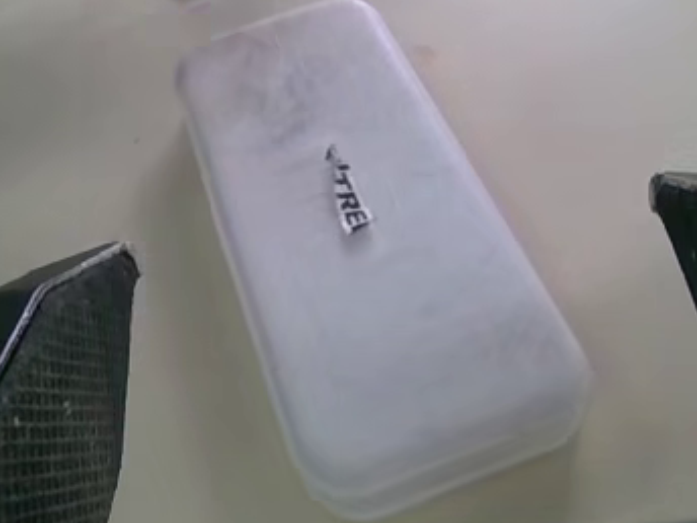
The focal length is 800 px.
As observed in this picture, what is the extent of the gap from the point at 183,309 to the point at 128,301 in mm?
185

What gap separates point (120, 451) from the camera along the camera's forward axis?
0.09 m

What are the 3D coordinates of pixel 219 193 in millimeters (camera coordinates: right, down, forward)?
(-46, -24, 282)

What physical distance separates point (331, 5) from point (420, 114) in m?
0.07

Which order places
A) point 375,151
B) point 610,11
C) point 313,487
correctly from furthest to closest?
point 610,11
point 375,151
point 313,487

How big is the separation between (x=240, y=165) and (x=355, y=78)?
0.189 ft

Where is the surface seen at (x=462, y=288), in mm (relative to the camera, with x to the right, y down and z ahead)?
(36, 8, 251)

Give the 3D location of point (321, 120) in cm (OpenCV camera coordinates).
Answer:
(-1.0, -5.2, 29.1)

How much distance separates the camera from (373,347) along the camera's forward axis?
24.3cm

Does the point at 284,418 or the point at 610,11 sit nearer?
the point at 284,418

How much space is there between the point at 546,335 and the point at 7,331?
19.0 cm

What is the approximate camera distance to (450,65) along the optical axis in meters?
0.34

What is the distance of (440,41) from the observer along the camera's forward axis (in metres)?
0.35

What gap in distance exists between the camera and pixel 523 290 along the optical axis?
24.8cm

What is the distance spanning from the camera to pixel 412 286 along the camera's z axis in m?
0.25

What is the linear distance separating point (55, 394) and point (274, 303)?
0.18 meters

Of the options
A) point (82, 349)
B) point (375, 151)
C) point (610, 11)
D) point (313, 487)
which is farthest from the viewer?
point (610, 11)

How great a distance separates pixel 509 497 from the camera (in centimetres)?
24.2

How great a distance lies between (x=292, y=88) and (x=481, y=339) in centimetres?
12.3

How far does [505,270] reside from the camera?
0.25 m

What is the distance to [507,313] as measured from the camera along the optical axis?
9.63 inches

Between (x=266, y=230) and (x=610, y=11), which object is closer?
(x=266, y=230)
